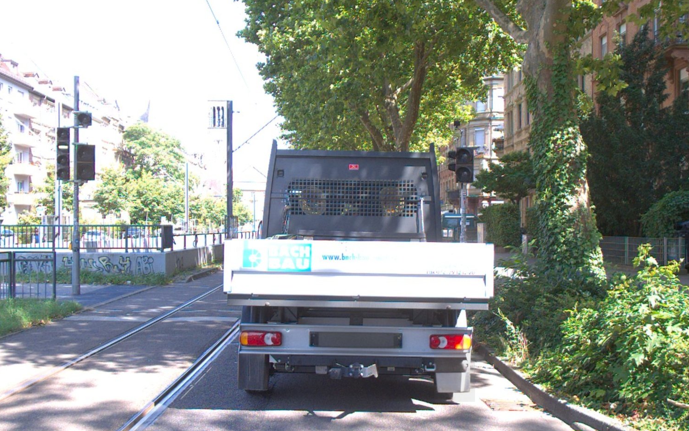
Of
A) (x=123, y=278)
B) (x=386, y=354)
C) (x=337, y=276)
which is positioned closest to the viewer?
(x=337, y=276)

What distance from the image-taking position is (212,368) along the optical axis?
806cm

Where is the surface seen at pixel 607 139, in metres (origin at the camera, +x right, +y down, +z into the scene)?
(8.93, -2.45, 25.36)

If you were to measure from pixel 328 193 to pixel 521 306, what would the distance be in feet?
11.0

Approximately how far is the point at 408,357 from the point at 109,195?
7294 centimetres

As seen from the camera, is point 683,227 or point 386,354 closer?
point 386,354

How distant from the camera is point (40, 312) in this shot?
11.8 meters

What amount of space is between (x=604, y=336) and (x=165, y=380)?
13.6 ft

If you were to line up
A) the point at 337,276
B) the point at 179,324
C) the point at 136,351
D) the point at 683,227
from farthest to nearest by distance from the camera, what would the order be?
1. the point at 683,227
2. the point at 179,324
3. the point at 136,351
4. the point at 337,276

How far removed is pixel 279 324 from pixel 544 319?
3892mm

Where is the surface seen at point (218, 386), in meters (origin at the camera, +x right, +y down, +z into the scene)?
(-1.21, 1.56, 7.13)

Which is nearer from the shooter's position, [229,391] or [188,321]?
[229,391]

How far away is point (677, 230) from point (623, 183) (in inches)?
146

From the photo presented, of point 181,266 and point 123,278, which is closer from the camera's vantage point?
point 123,278

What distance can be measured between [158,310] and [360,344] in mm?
8340

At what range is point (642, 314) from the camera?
601 cm

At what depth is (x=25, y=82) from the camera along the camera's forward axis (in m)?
77.7

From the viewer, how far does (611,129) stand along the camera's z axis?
2660cm

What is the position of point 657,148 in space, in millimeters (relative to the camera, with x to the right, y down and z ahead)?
(10109, -2077, 24147)

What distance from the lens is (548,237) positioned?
425 inches

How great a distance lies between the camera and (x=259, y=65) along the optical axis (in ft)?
97.9

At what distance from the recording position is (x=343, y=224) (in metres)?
8.15

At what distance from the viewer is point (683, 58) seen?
31.6 meters
